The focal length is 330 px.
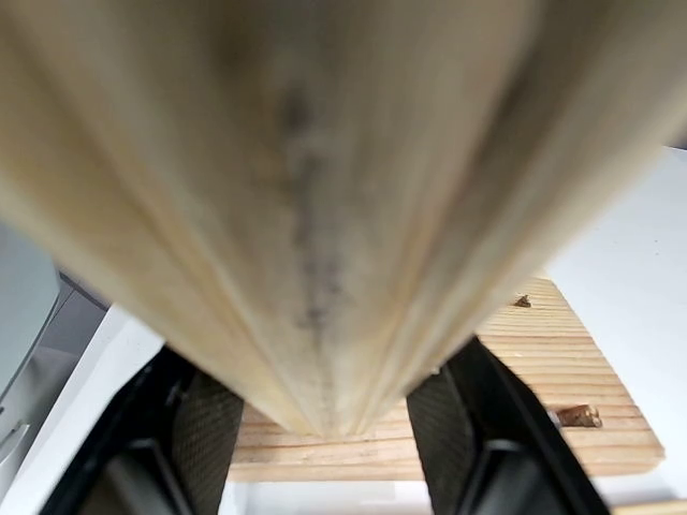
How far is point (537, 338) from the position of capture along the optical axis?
177 mm

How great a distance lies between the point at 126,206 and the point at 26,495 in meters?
0.19

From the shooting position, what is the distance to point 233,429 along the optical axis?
0.08m

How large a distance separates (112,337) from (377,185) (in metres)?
0.23

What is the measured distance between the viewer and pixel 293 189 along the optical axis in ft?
0.15

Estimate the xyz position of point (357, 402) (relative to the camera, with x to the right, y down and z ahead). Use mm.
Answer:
(4, 28, 72)

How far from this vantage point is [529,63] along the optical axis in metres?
0.04

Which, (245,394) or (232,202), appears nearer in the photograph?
(232,202)

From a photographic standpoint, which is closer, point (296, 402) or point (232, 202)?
point (232, 202)

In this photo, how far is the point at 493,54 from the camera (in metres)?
0.04

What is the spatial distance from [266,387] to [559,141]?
0.223 ft

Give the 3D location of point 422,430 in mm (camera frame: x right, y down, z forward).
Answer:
(20, 36, 77)

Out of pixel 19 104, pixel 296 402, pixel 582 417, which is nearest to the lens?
pixel 19 104

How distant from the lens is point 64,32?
40 mm

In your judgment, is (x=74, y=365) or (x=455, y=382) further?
(x=74, y=365)

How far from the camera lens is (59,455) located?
0.539 feet

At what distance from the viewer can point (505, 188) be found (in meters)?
0.05

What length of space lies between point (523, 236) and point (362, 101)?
0.112ft

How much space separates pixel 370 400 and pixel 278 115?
0.06 meters

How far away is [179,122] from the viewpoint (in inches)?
1.72

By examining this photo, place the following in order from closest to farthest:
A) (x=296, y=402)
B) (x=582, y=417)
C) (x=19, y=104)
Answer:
(x=19, y=104), (x=296, y=402), (x=582, y=417)

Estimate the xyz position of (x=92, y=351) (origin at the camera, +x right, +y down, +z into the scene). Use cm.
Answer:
(-15.2, 4.7, 20.3)
